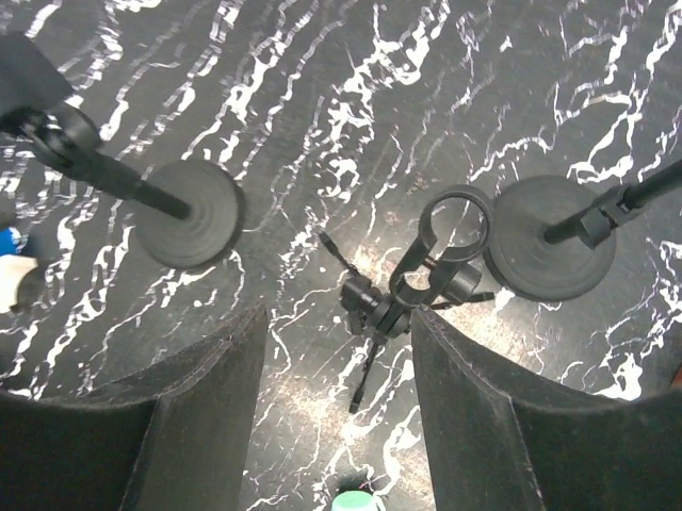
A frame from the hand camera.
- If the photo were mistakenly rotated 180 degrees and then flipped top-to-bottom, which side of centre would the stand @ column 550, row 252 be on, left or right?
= left
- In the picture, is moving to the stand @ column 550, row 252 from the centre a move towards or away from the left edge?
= away from
